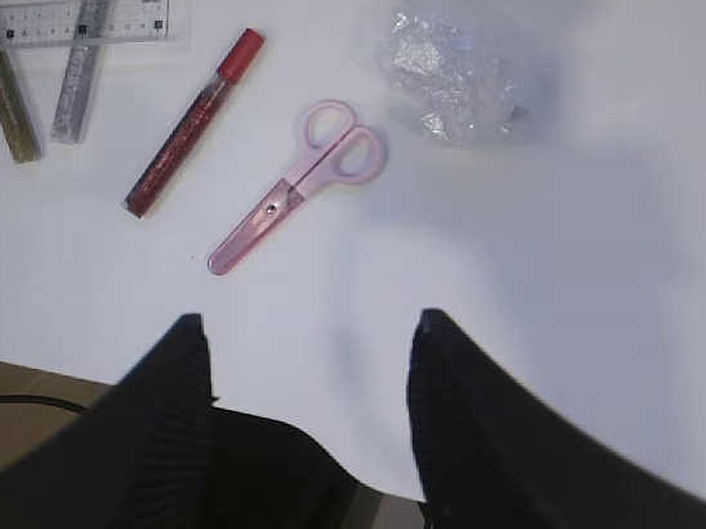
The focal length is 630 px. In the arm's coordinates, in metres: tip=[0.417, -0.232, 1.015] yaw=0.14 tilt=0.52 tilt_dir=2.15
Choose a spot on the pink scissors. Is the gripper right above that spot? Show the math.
Pink scissors: pixel (318, 167)
Where the gripper would land: (397, 259)
Offset right in the picture ≈ -0.044 m
Offset up in the picture ≈ 0.052 m
Picture right, in the arm's axes = (cos(yaw), sin(yaw)) = (cos(0.14), sin(0.14)) = (0.990, 0.140)
Picture up, in the arm's axes = (-sin(yaw), cos(yaw)) = (-0.140, 0.990)
Move = offset right × picture right + offset up × picture up = -0.044 × (0.990, 0.140) + 0.052 × (-0.140, 0.990) = (-0.051, 0.045) m
Goal = tip + move = (0.417, -0.232) + (-0.051, 0.045) = (0.366, -0.187) m
Distance to move = √((-0.051)² + 0.045²) = 0.068 m
Lined up (within 0.02 m)? 0.068 ≥ 0.02, so no
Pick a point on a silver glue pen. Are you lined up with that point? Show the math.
Silver glue pen: pixel (76, 86)
Where the gripper would land: (397, 259)
Offset right in the picture ≈ -0.197 m
Offset up in the picture ≈ 0.107 m
Picture right, in the arm's axes = (cos(yaw), sin(yaw)) = (cos(0.14), sin(0.14)) = (0.990, 0.140)
Picture up, in the arm's axes = (-sin(yaw), cos(yaw)) = (-0.140, 0.990)
Move = offset right × picture right + offset up × picture up = -0.197 × (0.990, 0.140) + 0.107 × (-0.140, 0.990) = (-0.210, 0.078) m
Goal = tip + move = (0.417, -0.232) + (-0.210, 0.078) = (0.207, -0.154) m
Distance to move = √((-0.210)² + 0.078²) = 0.224 m
Lined up (within 0.02 m)? 0.224 ≥ 0.02, so no
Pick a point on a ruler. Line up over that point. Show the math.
Ruler: pixel (136, 17)
Where the gripper would land: (397, 259)
Offset right in the picture ≈ -0.158 m
Offset up in the picture ≈ 0.147 m
Picture right, in the arm's axes = (cos(yaw), sin(yaw)) = (cos(0.14), sin(0.14)) = (0.990, 0.140)
Picture up, in the arm's axes = (-sin(yaw), cos(yaw)) = (-0.140, 0.990)
Move = offset right × picture right + offset up × picture up = -0.158 × (0.990, 0.140) + 0.147 × (-0.140, 0.990) = (-0.177, 0.123) m
Goal = tip + move = (0.417, -0.232) + (-0.177, 0.123) = (0.240, -0.109) m
Distance to move = √((-0.177)² + 0.123²) = 0.216 m
Lined up before the move (within 0.02 m)? 0.216 ≥ 0.02, so no
